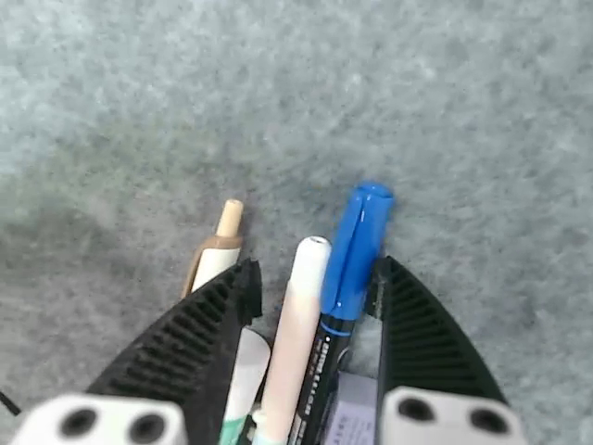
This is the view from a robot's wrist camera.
<question>Range to the spot at pixel (494, 91)? Give it in mm. Digits only.</question>
<answer>114</answer>
<question>checking depth order, the spot at pixel (396, 330) or the spot at pixel (497, 278) nearer the camera?</question>
<answer>spot at pixel (396, 330)</answer>
<question>How far does the camera sit from the spot at pixel (187, 211)? Give it in mm. Digits only.</question>
<answer>132</answer>
<question>What is the distance between the camera and the spot at pixel (483, 190)? Give it in mm. Digits only.</question>
<answer>121</answer>
<question>Camera-to-spot at pixel (188, 82) range? Give it in mm. Digits only.</question>
<answer>122</answer>
<question>What's the range from the camera to the spot at pixel (166, 127)? Give it in mm. Digits only.</question>
<answer>126</answer>
<question>Please give distance of the spot at pixel (187, 211) from the spot at pixel (188, 82). Give it in mm. Digits only.</question>
<answer>38</answer>
